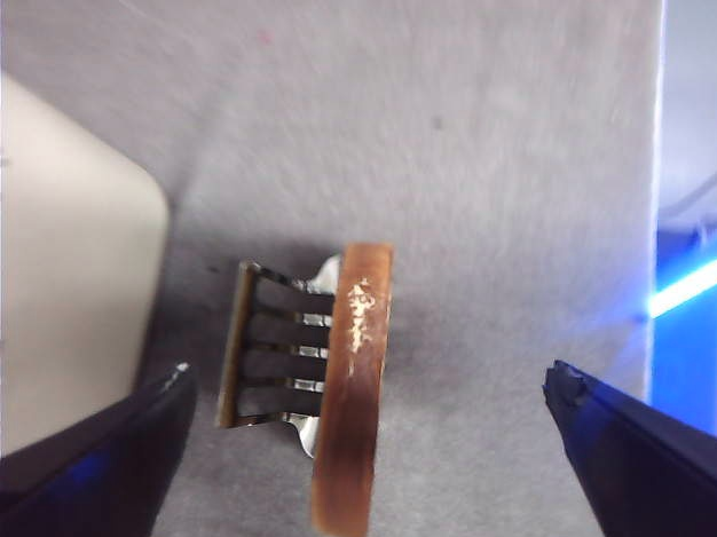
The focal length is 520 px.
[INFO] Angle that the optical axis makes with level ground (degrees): 76
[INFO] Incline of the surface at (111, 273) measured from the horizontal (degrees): 89
